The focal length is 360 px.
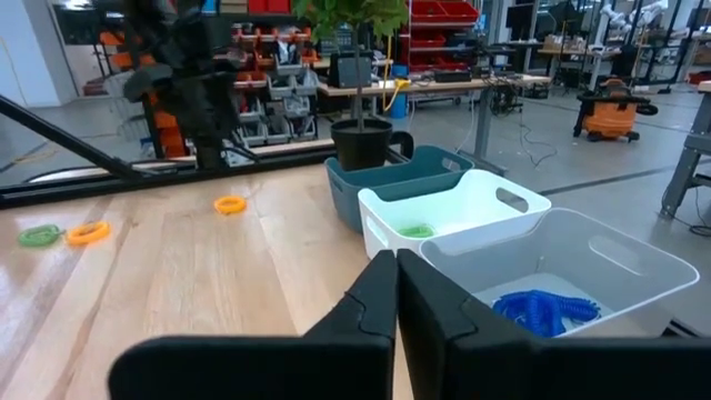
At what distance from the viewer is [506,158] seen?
3.246m

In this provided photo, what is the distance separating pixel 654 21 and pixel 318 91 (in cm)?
520.4

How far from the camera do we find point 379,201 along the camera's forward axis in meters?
0.455

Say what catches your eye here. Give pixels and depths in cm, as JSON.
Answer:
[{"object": "orange spring keychain", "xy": [231, 205], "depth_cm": 59.5}]

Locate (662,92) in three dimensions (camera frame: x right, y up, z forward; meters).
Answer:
(4.821, 1.728, 5.613)

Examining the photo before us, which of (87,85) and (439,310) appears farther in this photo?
(87,85)

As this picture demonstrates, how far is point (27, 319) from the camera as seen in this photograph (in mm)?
362

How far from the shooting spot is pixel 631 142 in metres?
3.565

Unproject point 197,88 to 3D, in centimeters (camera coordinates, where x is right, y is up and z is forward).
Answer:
(-19.5, 13.9, 43.6)

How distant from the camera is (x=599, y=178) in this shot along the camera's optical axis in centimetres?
278.2

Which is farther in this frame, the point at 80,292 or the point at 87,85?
the point at 87,85

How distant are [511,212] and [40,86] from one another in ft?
18.519

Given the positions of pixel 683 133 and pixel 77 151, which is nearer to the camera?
pixel 77 151

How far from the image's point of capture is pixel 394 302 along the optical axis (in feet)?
0.236

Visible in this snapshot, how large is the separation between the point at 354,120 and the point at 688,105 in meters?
6.434

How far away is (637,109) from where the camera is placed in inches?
147.76

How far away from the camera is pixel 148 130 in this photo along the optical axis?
2.608 metres

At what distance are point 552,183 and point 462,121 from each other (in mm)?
1642
